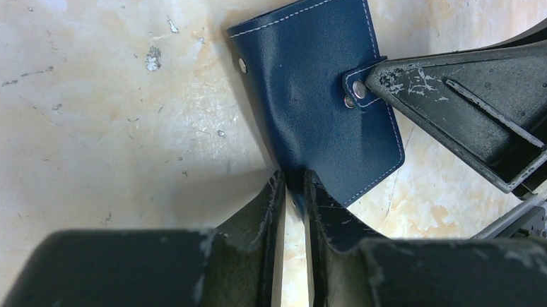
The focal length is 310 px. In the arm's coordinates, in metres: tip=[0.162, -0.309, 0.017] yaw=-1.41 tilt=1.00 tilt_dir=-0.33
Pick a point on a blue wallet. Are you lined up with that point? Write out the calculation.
Blue wallet: at (307, 46)
Going straight down, the gripper lands at: (293, 177)
Offset right in the image ~ -0.001 m
Offset up in the image ~ 0.061 m
Image right, in the arm's axes = (cos(yaw), sin(yaw)) = (cos(-1.41), sin(-1.41)) = (0.160, -0.987)
Image up, in the arm's axes = (-sin(yaw), cos(yaw)) = (0.987, 0.160)
Move = offset right * image right + offset up * image up = -0.001 * (0.160, -0.987) + 0.061 * (0.987, 0.160) = (0.060, 0.011) m
Goal = tip + move = (0.162, -0.309) + (0.060, 0.011) = (0.222, -0.298) m
Length of the move = sqrt(0.060**2 + 0.011**2) = 0.061 m
Lined up (within 0.02 m)? 0.061 >= 0.02, so no
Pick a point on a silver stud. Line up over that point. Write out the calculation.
Silver stud: at (358, 87)
Going straight down, the gripper lands at: (293, 177)
Offset right in the image ~ 0.029 m
Offset up in the image ~ 0.045 m
Image right, in the arm's axes = (cos(yaw), sin(yaw)) = (cos(-1.41), sin(-1.41)) = (0.160, -0.987)
Image up, in the arm's axes = (-sin(yaw), cos(yaw)) = (0.987, 0.160)
Move = offset right * image right + offset up * image up = 0.029 * (0.160, -0.987) + 0.045 * (0.987, 0.160) = (0.049, -0.021) m
Goal = tip + move = (0.162, -0.309) + (0.049, -0.021) = (0.211, -0.330) m
Length of the move = sqrt(0.049**2 + (-0.021)**2) = 0.053 m
Lined up already (within 0.02 m)? 0.053 >= 0.02, so no
